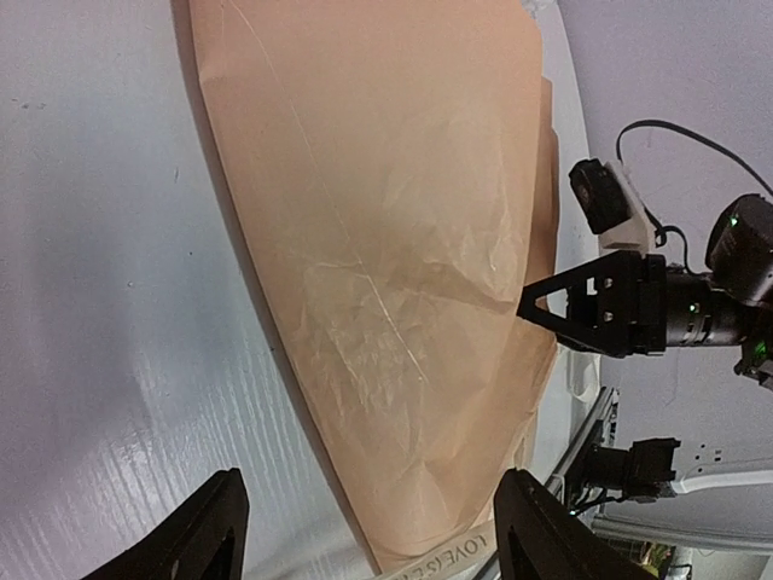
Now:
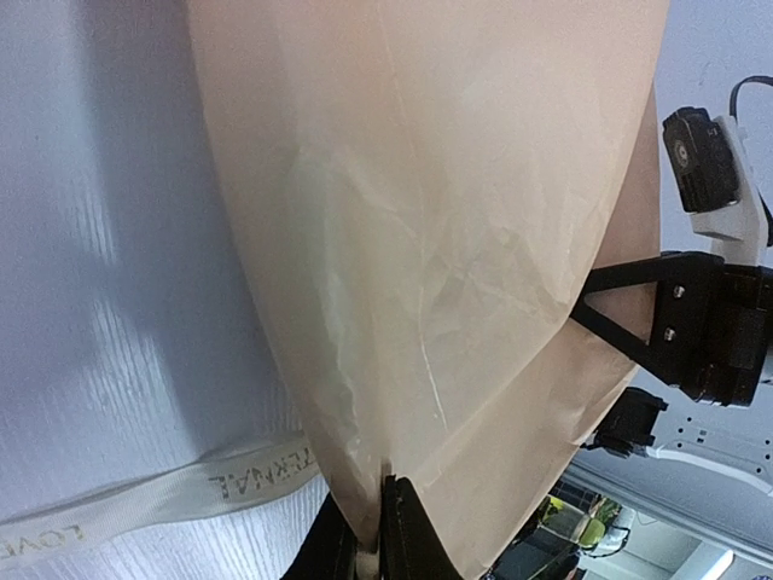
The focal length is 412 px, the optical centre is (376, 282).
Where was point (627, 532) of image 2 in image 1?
[689, 568]
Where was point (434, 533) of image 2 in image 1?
on the gripper
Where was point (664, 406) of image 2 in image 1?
[678, 443]
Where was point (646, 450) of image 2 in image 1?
[672, 486]
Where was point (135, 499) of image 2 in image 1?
out of view
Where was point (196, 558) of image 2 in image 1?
out of view
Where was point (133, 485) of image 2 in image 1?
out of view
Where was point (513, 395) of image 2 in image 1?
hidden
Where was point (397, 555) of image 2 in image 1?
on the gripper
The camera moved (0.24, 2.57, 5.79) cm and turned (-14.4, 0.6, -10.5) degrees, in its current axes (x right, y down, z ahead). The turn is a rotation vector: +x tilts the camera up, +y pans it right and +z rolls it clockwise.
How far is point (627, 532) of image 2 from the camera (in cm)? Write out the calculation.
In image 1: (689, 568)
Lens distortion: too large to triangulate
Depth by eye: about 143.8 cm
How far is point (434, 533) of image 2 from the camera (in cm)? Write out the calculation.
In image 1: it moves with the camera, so can't triangulate
Depth by eye: about 6.6 cm
